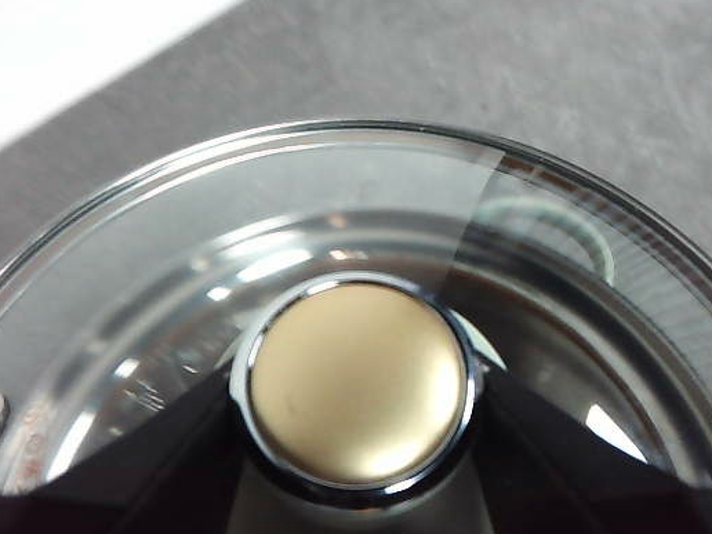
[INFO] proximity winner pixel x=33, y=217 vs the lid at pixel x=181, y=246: lid at pixel x=181, y=246
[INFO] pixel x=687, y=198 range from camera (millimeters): 441
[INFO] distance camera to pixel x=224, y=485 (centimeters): 11
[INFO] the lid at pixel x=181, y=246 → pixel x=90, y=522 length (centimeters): 14
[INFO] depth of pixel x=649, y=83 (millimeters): 516
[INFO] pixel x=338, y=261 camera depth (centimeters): 20
